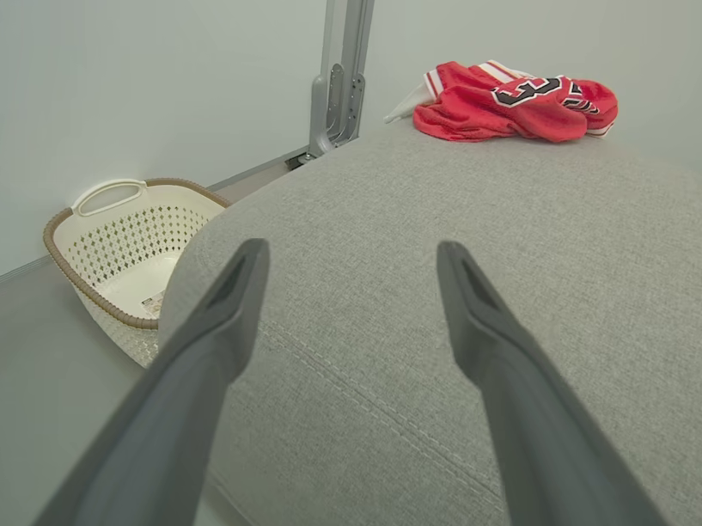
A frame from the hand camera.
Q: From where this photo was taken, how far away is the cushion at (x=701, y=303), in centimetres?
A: 27.3
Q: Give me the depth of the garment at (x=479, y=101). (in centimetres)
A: 46.7
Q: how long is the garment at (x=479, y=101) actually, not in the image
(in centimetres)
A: 25.5
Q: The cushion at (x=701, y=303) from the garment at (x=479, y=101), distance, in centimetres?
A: 28.6
